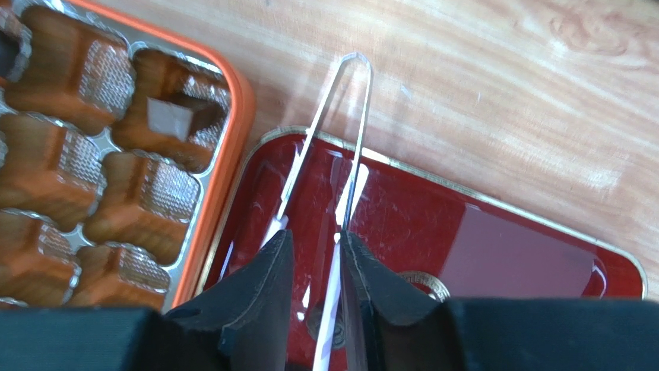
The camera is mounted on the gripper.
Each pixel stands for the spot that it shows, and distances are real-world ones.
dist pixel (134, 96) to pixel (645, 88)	27 cm.
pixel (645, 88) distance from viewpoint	22 cm.
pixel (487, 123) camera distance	22 cm.
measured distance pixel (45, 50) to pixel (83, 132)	4 cm.
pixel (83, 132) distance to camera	15 cm.
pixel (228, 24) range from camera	19 cm.
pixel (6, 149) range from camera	15 cm.
